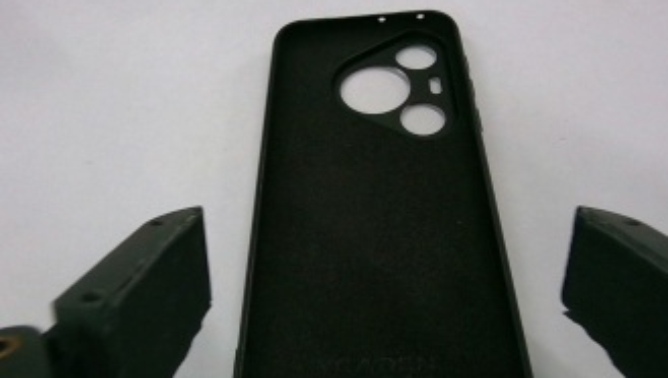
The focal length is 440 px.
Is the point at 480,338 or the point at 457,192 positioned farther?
the point at 457,192

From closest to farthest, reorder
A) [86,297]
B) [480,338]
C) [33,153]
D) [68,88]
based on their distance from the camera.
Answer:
1. [86,297]
2. [480,338]
3. [33,153]
4. [68,88]

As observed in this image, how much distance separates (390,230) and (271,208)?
43mm

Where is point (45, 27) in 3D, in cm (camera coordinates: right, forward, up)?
(-14.7, 23.0, 8.2)

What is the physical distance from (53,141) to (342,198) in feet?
0.405

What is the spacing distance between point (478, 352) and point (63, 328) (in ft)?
0.335

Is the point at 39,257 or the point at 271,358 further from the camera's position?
the point at 39,257

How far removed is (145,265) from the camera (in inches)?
2.86

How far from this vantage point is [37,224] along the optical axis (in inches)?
6.35

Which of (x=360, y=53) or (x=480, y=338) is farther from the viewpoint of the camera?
(x=360, y=53)

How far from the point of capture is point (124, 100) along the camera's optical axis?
0.194m

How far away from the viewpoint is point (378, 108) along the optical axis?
179mm

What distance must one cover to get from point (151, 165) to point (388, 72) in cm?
10.4

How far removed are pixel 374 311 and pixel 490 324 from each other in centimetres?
3.4

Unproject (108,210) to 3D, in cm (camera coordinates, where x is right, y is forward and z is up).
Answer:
(-8.2, 16.2, -0.8)

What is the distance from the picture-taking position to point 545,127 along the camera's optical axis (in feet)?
0.546

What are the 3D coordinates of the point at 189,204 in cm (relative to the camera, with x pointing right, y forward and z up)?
(-5.2, 16.1, -0.6)

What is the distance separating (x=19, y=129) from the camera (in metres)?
0.190

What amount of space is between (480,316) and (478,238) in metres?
0.026

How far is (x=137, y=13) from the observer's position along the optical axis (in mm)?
231

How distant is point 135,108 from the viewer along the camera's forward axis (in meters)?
0.191

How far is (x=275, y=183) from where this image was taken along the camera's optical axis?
0.528ft

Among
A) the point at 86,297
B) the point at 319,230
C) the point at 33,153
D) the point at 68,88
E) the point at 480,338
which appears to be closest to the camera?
the point at 86,297
